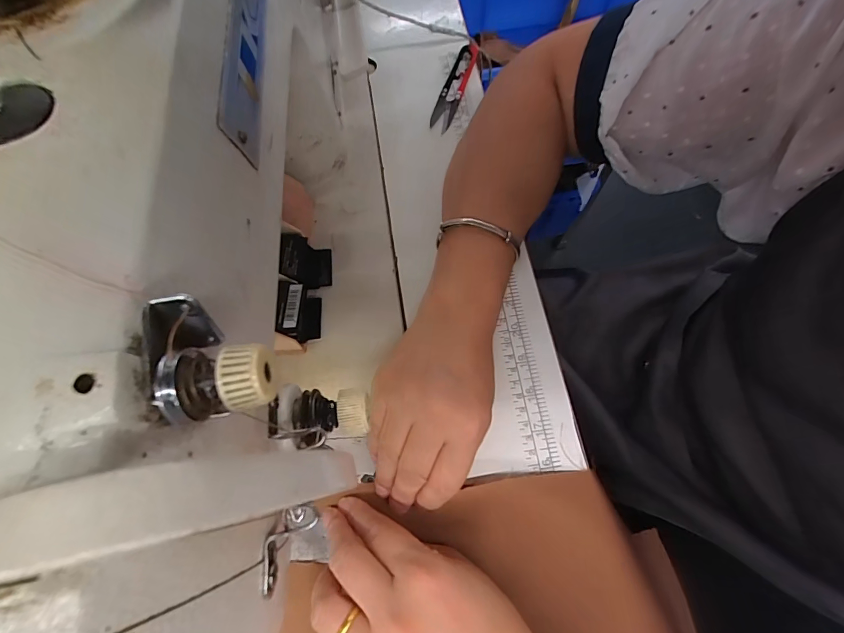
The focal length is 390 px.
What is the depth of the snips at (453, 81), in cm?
40.0
